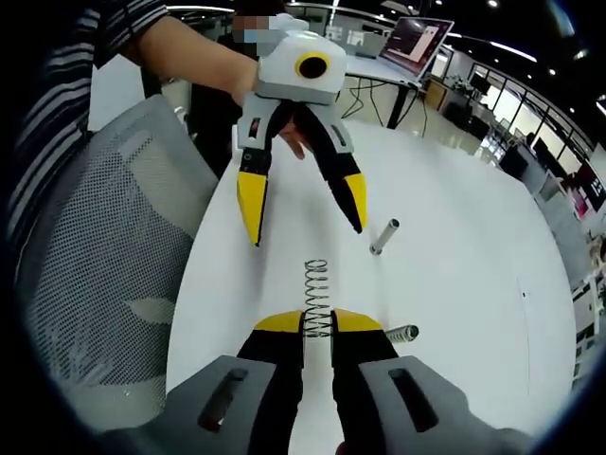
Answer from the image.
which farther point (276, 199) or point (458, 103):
point (458, 103)
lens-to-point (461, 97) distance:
2864 millimetres
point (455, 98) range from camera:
2985 millimetres
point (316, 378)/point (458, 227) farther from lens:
point (458, 227)
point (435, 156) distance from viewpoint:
434 millimetres
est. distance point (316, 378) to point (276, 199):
227 millimetres
